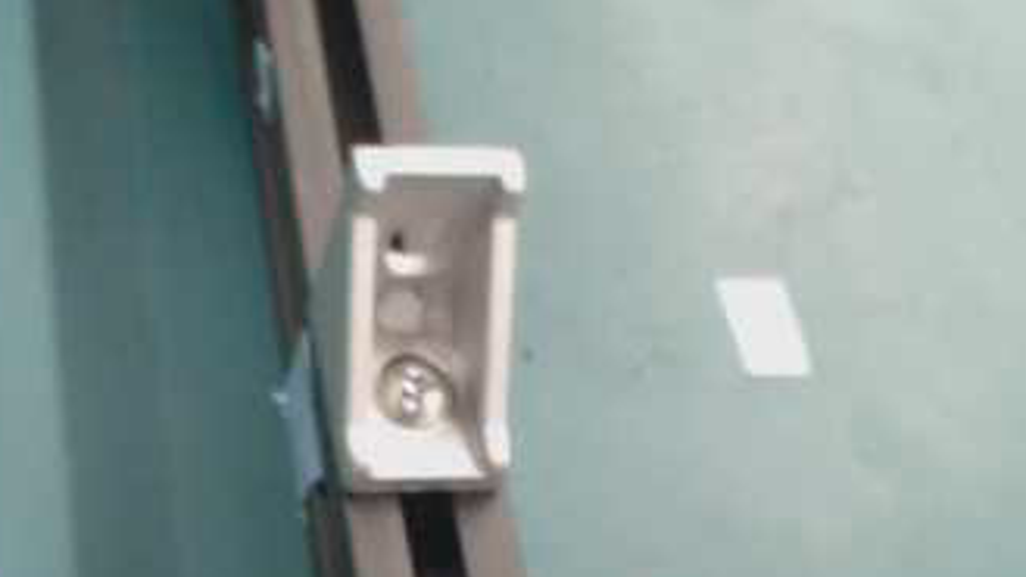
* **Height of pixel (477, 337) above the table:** 45 millimeters
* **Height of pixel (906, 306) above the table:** 0 millimeters
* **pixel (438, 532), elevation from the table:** 33 millimeters
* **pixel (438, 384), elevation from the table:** 39 millimeters
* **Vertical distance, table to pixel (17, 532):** 0 millimeters
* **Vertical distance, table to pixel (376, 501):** 35 millimeters
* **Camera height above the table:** 216 millimeters
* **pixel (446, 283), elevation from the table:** 45 millimeters
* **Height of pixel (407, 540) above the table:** 33 millimeters
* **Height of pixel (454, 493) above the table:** 35 millimeters
